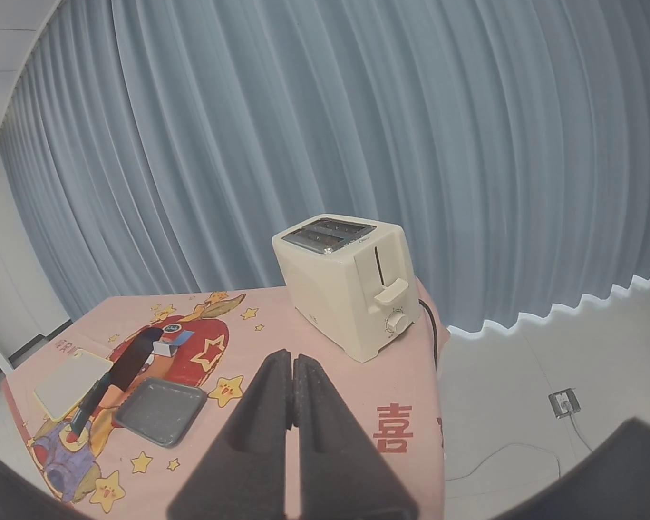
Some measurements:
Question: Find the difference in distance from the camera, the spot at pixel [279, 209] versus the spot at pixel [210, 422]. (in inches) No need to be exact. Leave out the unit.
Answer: 28

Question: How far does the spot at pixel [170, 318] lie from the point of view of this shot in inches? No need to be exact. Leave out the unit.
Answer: 23

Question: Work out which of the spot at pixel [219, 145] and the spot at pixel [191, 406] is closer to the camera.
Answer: spot at pixel [191, 406]

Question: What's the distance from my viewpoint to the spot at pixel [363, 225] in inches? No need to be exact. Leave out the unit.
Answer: 14

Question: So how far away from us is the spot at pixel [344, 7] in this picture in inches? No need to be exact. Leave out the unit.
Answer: 24

